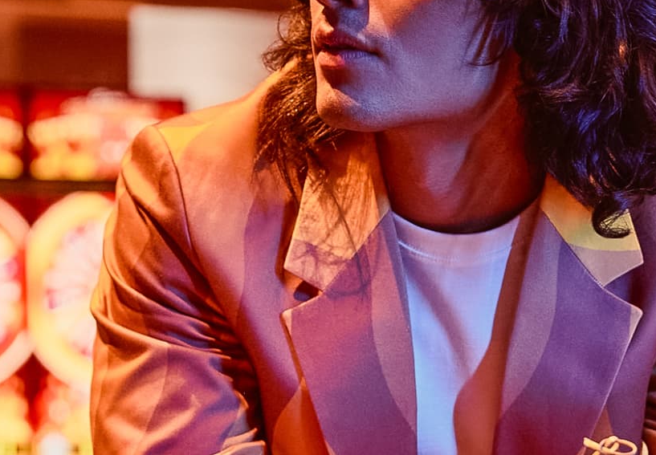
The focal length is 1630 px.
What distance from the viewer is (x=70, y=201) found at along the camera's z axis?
20.1 feet

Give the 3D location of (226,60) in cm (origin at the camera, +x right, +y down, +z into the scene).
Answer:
(-55, -92, 905)

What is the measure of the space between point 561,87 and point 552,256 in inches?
5.3

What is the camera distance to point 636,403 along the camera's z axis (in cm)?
131

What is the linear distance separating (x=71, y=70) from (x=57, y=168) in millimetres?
1391

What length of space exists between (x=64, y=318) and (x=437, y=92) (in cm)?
502

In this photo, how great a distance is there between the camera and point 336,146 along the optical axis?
4.43 ft

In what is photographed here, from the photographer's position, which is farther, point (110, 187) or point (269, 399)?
point (110, 187)

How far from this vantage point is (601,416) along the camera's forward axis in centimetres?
129

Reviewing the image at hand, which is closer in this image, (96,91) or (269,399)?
(269,399)

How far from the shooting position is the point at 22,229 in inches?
238

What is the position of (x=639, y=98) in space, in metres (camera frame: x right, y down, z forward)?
(0.25, -0.11, 1.32)

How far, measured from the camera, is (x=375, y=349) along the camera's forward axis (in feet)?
4.14

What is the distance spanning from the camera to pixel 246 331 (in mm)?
1273

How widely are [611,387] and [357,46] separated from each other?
338mm

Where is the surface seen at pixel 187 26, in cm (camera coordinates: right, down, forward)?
(-70, -101, 829)

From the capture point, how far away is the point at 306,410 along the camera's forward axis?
4.23 ft

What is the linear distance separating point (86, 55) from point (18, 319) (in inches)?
68.2

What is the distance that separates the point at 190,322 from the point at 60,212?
492cm

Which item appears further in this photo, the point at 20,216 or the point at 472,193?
the point at 20,216

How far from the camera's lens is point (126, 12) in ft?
23.8
